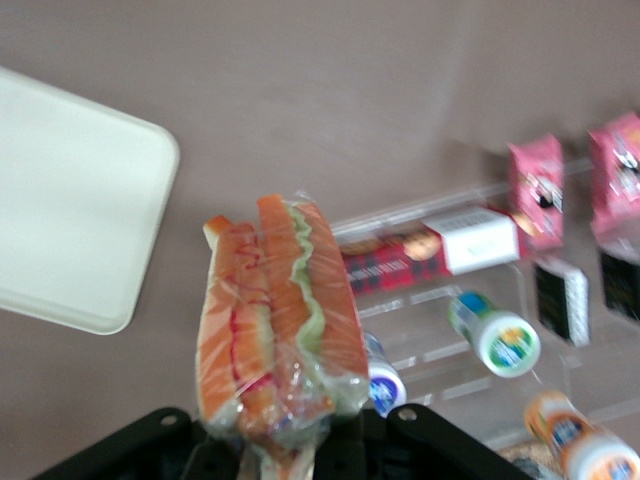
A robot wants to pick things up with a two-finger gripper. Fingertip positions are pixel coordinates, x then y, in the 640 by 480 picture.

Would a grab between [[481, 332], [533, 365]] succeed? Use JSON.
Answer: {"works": false, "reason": "finger_hits_object"}

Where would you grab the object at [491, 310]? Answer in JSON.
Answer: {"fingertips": [[469, 364], [521, 305]]}

